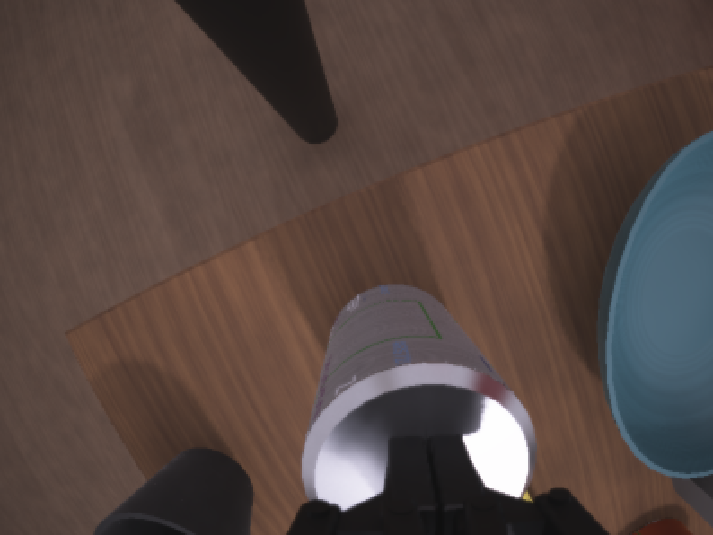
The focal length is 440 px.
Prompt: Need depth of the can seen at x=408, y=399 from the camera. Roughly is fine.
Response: 10cm

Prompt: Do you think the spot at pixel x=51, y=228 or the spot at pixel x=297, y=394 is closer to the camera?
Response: the spot at pixel x=297, y=394

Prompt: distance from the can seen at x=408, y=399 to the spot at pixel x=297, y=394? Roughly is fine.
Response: 14cm

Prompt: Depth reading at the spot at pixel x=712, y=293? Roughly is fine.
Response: 22cm

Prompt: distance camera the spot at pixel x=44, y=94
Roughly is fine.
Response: 87cm

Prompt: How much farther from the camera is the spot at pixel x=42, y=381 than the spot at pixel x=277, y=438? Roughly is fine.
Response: 74cm

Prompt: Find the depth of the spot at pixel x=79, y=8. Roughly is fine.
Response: 84cm

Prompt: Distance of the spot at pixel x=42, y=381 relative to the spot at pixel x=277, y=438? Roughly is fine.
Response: 112cm

